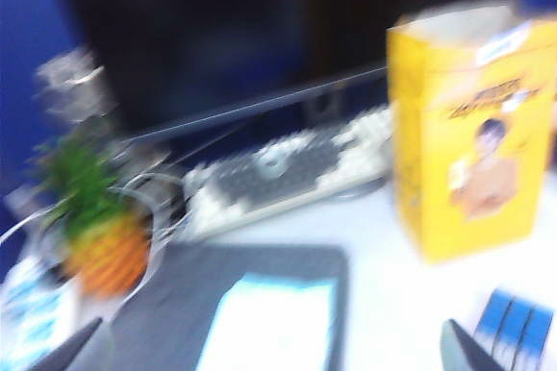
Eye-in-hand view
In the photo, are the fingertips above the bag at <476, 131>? No.
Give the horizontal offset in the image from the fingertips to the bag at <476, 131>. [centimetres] I'd say 17.8 centimetres to the right.
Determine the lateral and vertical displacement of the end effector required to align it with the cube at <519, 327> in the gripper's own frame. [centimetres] Move 19.7 centimetres to the right and 26.5 centimetres down.
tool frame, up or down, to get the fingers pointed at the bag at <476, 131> In the tool frame, pointing straight at the bag at <476, 131> requires the gripper to move down.
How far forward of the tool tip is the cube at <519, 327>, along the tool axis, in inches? 8.5 inches in the pointing direction.
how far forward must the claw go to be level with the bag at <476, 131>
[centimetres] 35.6 centimetres ahead.
